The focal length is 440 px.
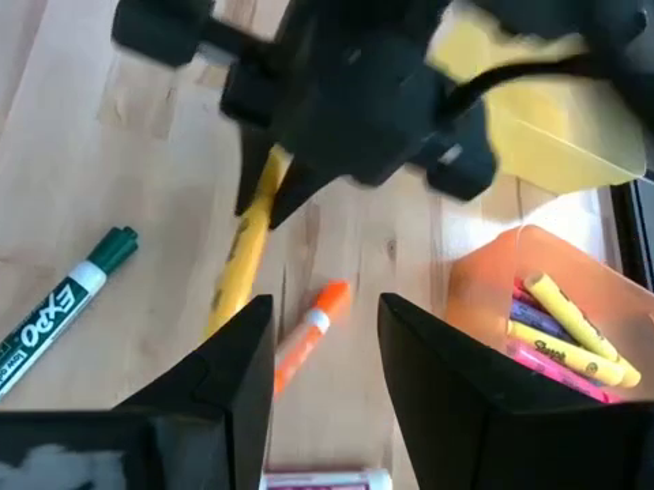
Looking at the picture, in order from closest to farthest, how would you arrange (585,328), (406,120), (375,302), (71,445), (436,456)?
(71,445) < (436,456) < (406,120) < (375,302) < (585,328)

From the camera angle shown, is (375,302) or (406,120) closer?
(406,120)

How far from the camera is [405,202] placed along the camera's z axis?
0.353m

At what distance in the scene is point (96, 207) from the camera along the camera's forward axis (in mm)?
242

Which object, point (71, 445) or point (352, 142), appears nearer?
point (71, 445)

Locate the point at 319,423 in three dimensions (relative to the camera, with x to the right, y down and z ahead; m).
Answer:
(-0.005, 0.110, 0.273)

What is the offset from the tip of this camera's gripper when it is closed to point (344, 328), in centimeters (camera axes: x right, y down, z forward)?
(0.9, 3.8, 18.8)

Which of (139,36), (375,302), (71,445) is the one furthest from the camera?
(375,302)

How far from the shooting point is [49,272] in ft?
0.730

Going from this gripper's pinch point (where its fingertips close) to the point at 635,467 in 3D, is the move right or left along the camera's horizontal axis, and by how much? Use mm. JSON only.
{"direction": "right", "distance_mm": 25}

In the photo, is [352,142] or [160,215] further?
[160,215]

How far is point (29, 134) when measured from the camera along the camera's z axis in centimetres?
23.4

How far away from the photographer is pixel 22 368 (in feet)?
0.640

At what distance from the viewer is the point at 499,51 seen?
42.5 cm

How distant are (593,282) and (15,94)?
41.5cm

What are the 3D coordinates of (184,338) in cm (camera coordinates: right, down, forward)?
(-8.1, 5.3, 24.7)

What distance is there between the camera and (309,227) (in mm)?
305

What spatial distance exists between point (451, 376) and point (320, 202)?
0.247m

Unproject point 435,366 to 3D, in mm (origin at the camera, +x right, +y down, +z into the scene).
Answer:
(19, 22, 81)

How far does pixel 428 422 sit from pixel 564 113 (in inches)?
19.16

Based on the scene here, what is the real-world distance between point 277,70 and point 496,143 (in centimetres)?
24.3

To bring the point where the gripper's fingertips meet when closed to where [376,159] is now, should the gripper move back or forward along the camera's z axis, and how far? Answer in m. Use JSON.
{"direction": "forward", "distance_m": 0.049}

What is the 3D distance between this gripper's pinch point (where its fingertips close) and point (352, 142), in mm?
68

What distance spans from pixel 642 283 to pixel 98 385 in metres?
0.474

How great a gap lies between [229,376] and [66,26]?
0.289m

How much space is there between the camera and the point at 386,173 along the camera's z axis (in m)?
0.165

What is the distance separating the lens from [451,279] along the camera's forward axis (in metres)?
0.352
